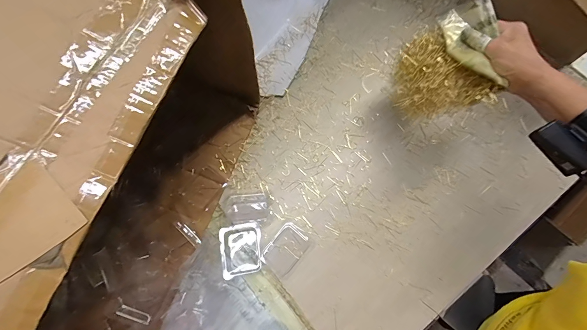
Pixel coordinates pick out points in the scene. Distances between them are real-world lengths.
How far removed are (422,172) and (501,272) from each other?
0.992m

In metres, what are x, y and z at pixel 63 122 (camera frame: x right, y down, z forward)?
(-0.231, -0.043, 0.304)

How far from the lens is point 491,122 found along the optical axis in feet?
2.033

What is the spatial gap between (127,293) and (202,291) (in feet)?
0.396

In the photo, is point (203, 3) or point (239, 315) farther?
point (239, 315)

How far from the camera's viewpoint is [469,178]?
58.6cm

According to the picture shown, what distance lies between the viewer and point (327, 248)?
22.22 inches

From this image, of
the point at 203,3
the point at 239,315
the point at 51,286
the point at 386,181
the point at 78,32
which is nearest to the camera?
the point at 51,286

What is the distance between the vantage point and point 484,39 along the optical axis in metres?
0.448

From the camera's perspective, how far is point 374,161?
606mm

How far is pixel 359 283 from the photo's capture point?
54.8cm

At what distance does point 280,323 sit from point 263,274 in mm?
88

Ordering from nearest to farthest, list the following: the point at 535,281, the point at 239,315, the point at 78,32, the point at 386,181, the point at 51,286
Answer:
the point at 51,286 < the point at 78,32 < the point at 239,315 < the point at 386,181 < the point at 535,281

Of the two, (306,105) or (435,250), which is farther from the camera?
(306,105)

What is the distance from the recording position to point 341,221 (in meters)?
0.576

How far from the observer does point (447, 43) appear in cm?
46.7

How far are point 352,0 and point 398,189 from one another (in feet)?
1.528

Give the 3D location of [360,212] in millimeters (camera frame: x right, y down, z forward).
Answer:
(127, 90, 579)

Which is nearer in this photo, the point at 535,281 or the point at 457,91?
the point at 457,91

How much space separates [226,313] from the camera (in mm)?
537

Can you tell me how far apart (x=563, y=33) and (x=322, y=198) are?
0.551 metres

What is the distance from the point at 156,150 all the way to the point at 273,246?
28.8 cm

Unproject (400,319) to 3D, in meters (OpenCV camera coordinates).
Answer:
(0.186, 0.269, 0.529)
